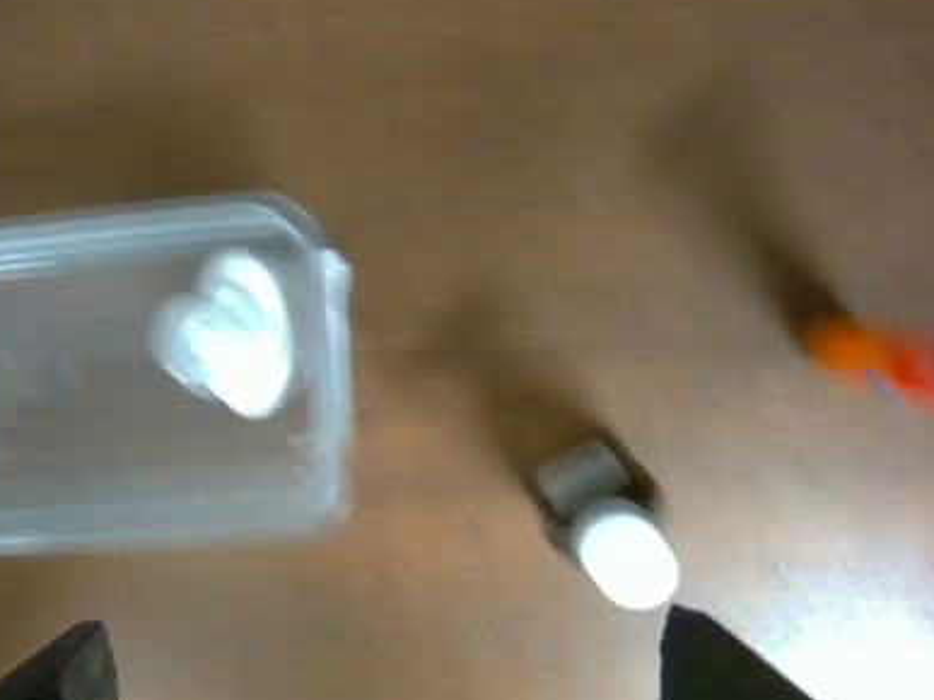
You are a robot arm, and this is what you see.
The lateral offset of the white cap at [623, 551] from the gripper fingertips is 0.096 metres to the right.
The left-right offset of the container at [22, 387] with respect to the end effector is 0.187 metres to the left.
Projected onto the approach axis, the distance from the fingertips to the container at [22, 387] comes to 0.316 metres.
The photo places the white cap at [623, 551] at a depth of 0.285 metres.
